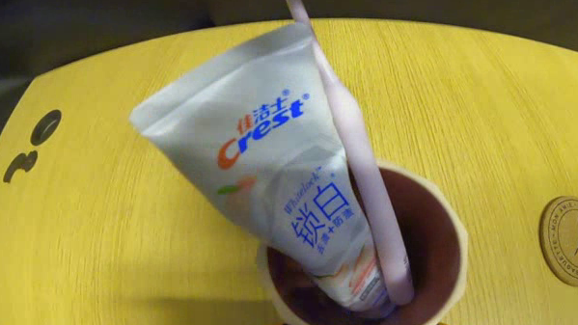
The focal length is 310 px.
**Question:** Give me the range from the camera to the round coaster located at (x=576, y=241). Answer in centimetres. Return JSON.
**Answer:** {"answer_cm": 16.4}

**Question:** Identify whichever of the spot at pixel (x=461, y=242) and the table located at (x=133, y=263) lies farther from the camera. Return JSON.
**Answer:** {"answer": "table located at (x=133, y=263)"}

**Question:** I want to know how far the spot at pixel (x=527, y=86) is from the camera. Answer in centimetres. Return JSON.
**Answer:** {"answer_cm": 26.4}

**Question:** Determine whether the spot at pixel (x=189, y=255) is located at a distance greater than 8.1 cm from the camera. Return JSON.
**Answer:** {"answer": true}

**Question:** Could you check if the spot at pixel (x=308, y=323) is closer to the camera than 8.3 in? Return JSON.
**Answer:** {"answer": true}

